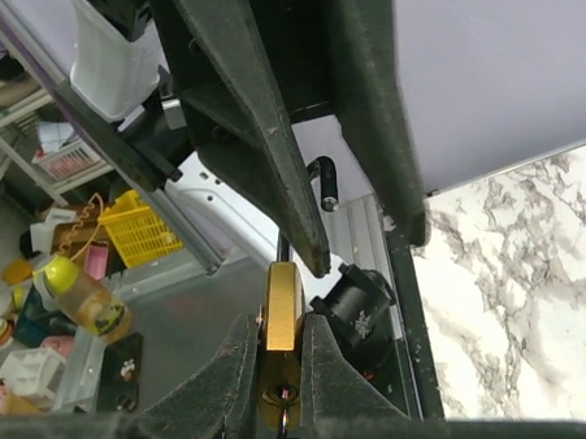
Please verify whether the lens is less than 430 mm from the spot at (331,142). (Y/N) N
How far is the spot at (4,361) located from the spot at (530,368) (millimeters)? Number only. 2014
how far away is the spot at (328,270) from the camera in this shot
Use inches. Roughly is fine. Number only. 5
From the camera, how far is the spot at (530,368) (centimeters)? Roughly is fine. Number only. 52
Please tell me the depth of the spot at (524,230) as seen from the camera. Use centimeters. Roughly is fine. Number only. 65
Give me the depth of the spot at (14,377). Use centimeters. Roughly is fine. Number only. 184
